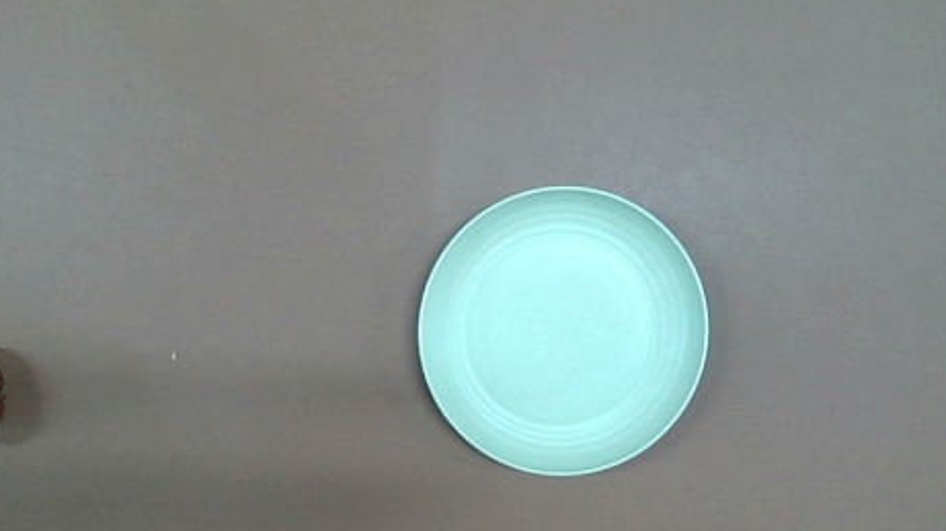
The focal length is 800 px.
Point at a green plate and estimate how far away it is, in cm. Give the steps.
Location: (561, 316)
Endpoints: (419, 331), (706, 331)
Apparent size = 706 - 419 = 287 px
True size ≈ 22.1 cm
Depth = focal length * true size / apparent size = 800 * 22.1 / 287 = 61.6 cm
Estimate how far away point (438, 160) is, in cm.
61.6
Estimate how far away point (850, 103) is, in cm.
60.0
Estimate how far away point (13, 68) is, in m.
0.615
